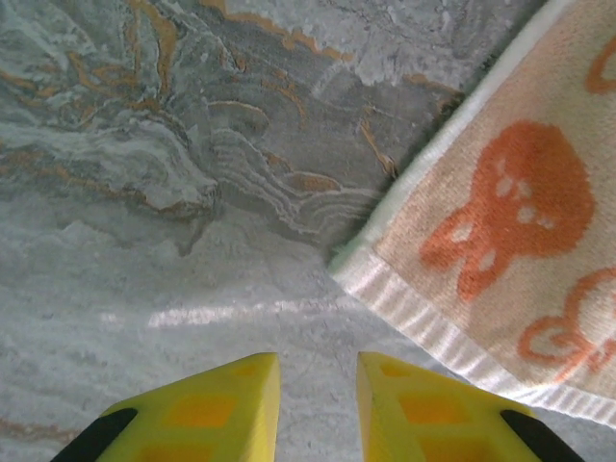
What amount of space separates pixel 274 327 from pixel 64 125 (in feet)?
0.268

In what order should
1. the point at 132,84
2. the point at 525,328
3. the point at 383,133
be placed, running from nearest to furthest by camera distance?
the point at 132,84, the point at 383,133, the point at 525,328

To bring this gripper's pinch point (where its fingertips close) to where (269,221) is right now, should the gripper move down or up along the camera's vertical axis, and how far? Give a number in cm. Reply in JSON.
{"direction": "up", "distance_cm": 3.8}

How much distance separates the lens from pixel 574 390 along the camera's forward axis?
181mm

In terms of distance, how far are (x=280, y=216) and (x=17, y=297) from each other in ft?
0.242

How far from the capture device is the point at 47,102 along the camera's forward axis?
88 mm

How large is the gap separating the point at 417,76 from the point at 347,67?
2.2cm

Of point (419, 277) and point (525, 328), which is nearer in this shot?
point (419, 277)

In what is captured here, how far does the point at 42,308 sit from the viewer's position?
4.01 inches

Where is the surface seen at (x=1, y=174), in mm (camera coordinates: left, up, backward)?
(75, 14, -90)

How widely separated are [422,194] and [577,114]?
6.4cm

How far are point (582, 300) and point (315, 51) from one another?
150mm

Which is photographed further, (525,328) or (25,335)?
(525,328)

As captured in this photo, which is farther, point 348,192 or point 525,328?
point 525,328

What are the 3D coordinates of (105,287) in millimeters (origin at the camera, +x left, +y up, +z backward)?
(58, -16, -105)

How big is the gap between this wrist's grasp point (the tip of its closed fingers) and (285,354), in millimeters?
38

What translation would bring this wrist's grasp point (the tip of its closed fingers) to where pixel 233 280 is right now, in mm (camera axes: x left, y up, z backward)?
(25, 20, -22)

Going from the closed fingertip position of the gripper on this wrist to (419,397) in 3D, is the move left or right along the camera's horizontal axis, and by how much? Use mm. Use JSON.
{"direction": "right", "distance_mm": 19}

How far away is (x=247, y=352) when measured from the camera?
0.124 meters

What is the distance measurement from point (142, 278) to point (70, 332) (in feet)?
0.084

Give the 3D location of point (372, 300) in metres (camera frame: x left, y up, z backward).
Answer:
(-0.021, -0.024, -0.131)

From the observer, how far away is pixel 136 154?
0.097 meters

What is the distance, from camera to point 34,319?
0.102 meters

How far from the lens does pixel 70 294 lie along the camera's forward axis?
0.337 feet

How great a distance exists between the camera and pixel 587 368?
7.02 inches

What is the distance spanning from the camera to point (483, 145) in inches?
4.88

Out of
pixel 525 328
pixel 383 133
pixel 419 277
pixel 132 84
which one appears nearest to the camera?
pixel 132 84
